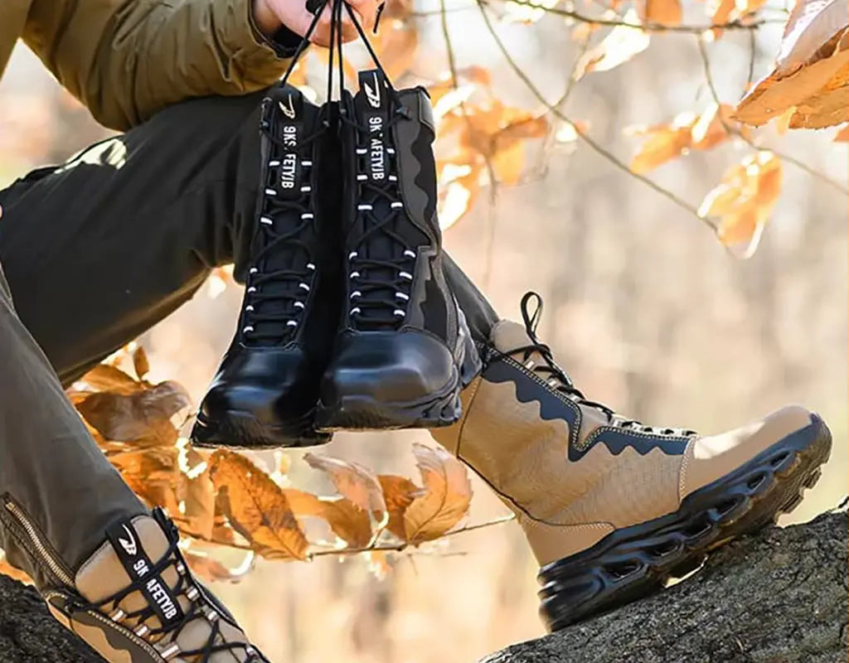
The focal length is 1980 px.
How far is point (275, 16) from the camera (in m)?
1.802
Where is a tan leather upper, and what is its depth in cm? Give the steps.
Pixel: (599, 474)
Edge pixels: (433, 435), (807, 423)
Size in the image = √((807 − 433)² + (435 − 423)²) = 374 px
Real size ≈ 33.7 cm
Depth = focal length × real size / size in the image = 1980 × 33.7 / 374 = 178.4 cm
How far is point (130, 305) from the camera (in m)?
1.879
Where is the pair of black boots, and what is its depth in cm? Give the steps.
Pixel: (342, 278)
Edge pixels: (319, 442), (373, 70)
Size in the image = √((373 − 319)² + (442 − 70)²) = 376 px
Real size ≈ 32.2 cm
Depth = focal length × real size / size in the image = 1980 × 32.2 / 376 = 169.6 cm
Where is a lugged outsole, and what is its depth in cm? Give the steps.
Pixel: (683, 532)
Edge pixels: (540, 614), (828, 446)
Size in the image = √((828 − 540)² + (614 − 446)²) = 333 px
Real size ≈ 28.7 cm
Depth = focal length × real size / size in the image = 1980 × 28.7 / 333 = 170.6 cm
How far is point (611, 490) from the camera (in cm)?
175.8
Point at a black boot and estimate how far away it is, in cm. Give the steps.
Pixel: (281, 292)
Edge pixels: (260, 445), (307, 101)
Size in the image = √((307 − 260)² + (445 − 101)²) = 347 px
Real size ≈ 30.0 cm
Depth = focal length × real size / size in the image = 1980 × 30.0 / 347 = 171.2 cm
